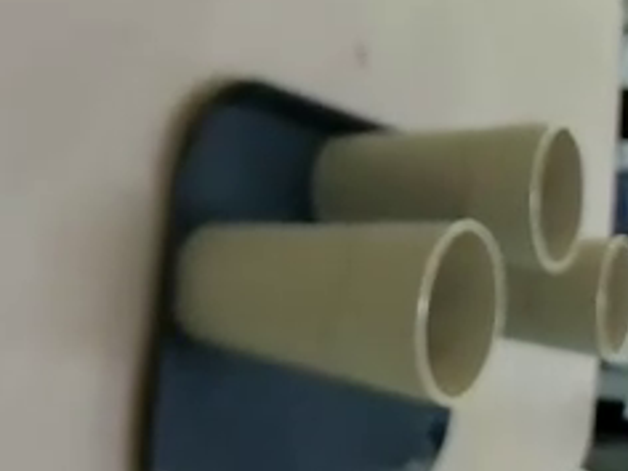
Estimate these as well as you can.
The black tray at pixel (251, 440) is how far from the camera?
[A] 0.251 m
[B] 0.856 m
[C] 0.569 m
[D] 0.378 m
[C] 0.569 m
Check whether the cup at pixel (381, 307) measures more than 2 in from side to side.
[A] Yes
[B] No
[A] Yes
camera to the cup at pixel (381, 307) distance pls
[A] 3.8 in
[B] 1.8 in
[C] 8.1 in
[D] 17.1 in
[D] 17.1 in
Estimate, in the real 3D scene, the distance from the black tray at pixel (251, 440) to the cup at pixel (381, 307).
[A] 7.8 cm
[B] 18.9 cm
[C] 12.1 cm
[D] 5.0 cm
[B] 18.9 cm
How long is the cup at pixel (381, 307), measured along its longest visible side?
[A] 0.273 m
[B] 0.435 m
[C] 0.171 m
[C] 0.171 m
